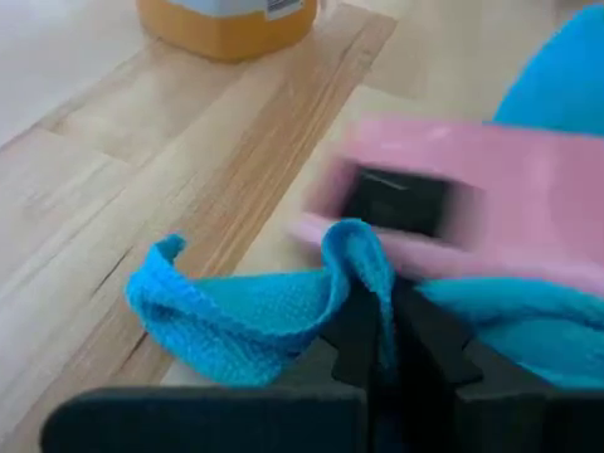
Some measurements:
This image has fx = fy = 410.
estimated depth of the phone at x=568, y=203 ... 107 mm
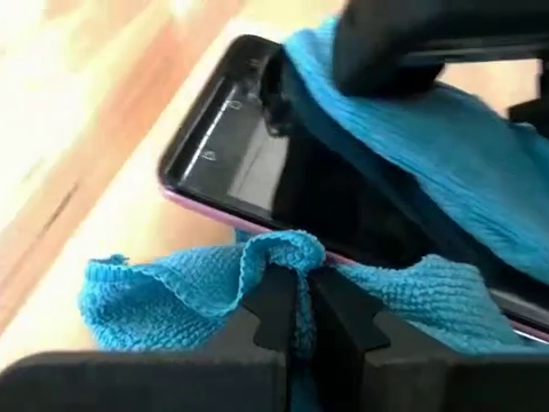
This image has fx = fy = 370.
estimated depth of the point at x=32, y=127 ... 154 mm
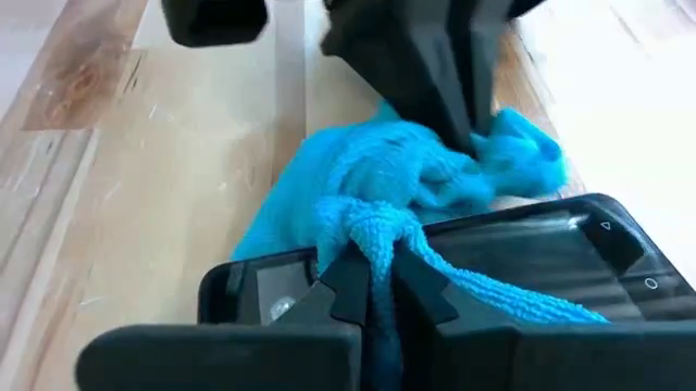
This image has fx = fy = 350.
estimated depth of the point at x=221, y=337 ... 35 mm
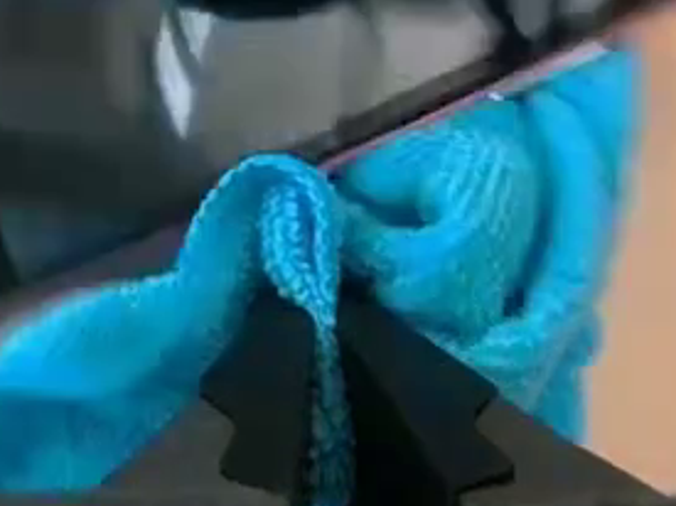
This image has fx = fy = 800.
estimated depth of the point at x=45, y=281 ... 122 mm
